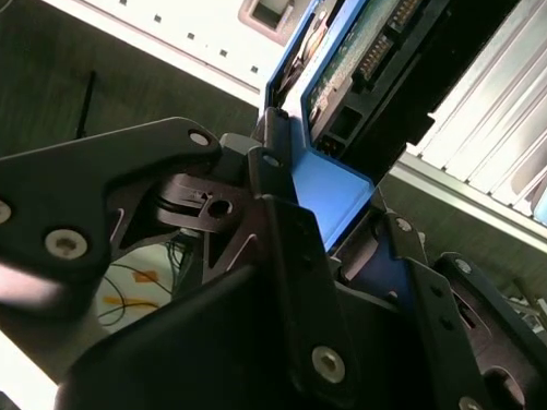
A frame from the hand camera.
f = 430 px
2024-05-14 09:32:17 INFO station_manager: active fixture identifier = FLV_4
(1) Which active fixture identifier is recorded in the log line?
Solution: The recorded active fixture identifier is FLV_4.
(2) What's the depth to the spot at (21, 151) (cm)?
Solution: 148.3
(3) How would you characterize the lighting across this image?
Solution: The lighting is uneven, with very bright pale areas contrasting with dark areas.
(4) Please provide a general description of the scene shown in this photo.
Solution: Black mechanical gripper parts fastened with metal screws fill much of the foreground. Beyond them is a blue-edged piece of equipment with exposed electronic components and connectors. Pale surfaces, a dark floor and some loose cables are visible in the background.
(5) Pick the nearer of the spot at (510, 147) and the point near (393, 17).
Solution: point near (393, 17)
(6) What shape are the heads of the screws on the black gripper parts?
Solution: The screw heads are round.
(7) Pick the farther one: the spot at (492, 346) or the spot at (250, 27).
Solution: spot at (250, 27)
